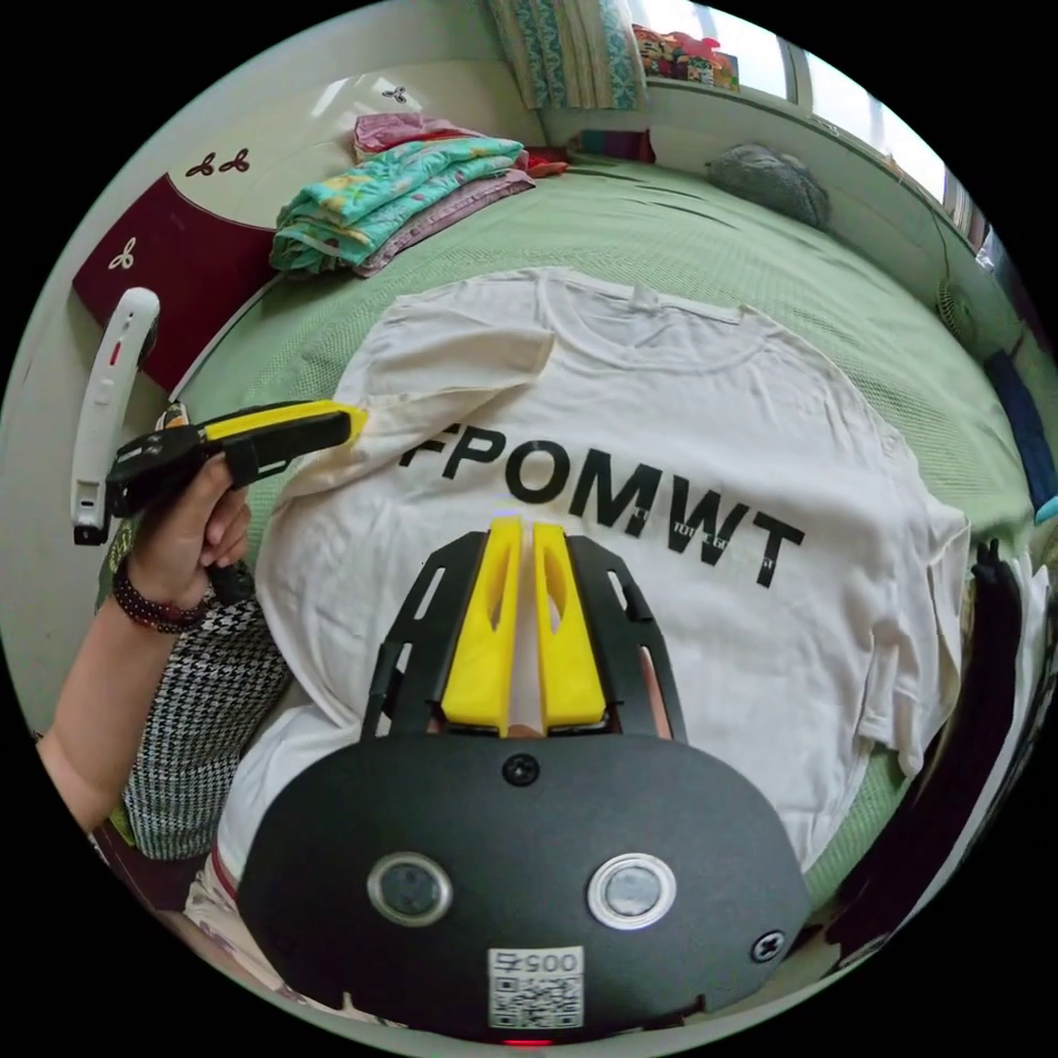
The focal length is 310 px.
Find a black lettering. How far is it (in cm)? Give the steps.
Location: (645, 483)
Opposite edges: (578, 478), (651, 504)
Apparent size = √((651 − 578)² + (504 − 478)²) = 77 px
Actual size ≈ 4.4 cm
Distance = focal length × actual size / apparent size = 310 × 4.4 / 77 = 17.7 cm
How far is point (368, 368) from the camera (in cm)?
23.3
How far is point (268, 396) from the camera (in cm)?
28.9
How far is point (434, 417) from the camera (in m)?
0.203
